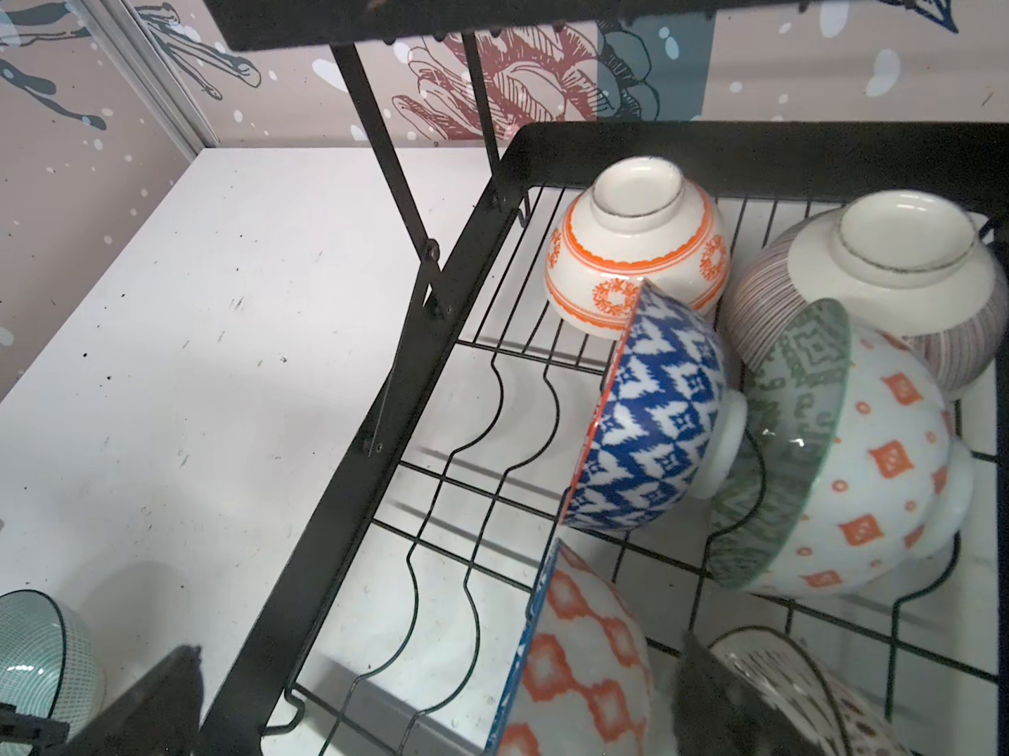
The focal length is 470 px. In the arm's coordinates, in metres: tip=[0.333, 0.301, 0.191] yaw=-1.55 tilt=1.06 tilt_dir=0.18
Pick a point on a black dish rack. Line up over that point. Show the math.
Black dish rack: at (1001, 169)
Going straight down, the gripper lands at: (531, 701)
Error right in the image ≈ 0.276 m
Error up in the image ≈ 0.216 m
Image right, in the arm's axes = (cos(yaw), sin(yaw)) = (cos(-1.55), sin(-1.55)) = (0.021, -1.000)
Image up, in the arm's axes = (-sin(yaw), cos(yaw)) = (1.000, 0.021)
Move = error right * image right + error up * image up = 0.276 * (0.021, -1.000) + 0.216 * (1.000, 0.021) = (0.222, -0.271) m
New position = tip + move = (0.333, 0.301) + (0.222, -0.271) = (0.555, 0.030) m
Distance to move = sqrt(0.222^2 + (-0.271)^2) = 0.350 m
Lined up to begin with (within 0.02 m)? 0.350 >= 0.02, so no
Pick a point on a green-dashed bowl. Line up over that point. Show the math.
Green-dashed bowl: at (17, 655)
Going straight down, the gripper lands at: (531, 701)
Error right in the image ≈ -0.326 m
Error up in the image ≈ 0.028 m
Image right, in the arm's axes = (cos(yaw), sin(yaw)) = (cos(-1.55), sin(-1.55)) = (0.021, -1.000)
Image up, in the arm's axes = (-sin(yaw), cos(yaw)) = (1.000, 0.021)
Move = error right * image right + error up * image up = -0.326 * (0.021, -1.000) + 0.028 * (1.000, 0.021) = (0.021, 0.327) m
New position = tip + move = (0.333, 0.301) + (0.021, 0.327) = (0.354, 0.628) m
Distance to move = sqrt(0.021^2 + 0.327^2) = 0.328 m
Lined up to begin with (within 0.02 m)? 0.328 >= 0.02, so no
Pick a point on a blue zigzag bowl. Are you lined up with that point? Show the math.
Blue zigzag bowl: at (669, 424)
Going straight down, the gripper lands at: (531, 701)
Error right in the image ≈ 0.072 m
Error up in the image ≈ 0.079 m
Image right, in the arm's axes = (cos(yaw), sin(yaw)) = (cos(-1.55), sin(-1.55)) = (0.021, -1.000)
Image up, in the arm's axes = (-sin(yaw), cos(yaw)) = (1.000, 0.021)
Move = error right * image right + error up * image up = 0.072 * (0.021, -1.000) + 0.079 * (1.000, 0.021) = (0.081, -0.070) m
New position = tip + move = (0.333, 0.301) + (0.081, -0.070) = (0.414, 0.231) m
Distance to move = sqrt(0.081^2 + (-0.070)^2) = 0.107 m
Lined up (within 0.02 m)? 0.107 >= 0.02, so no
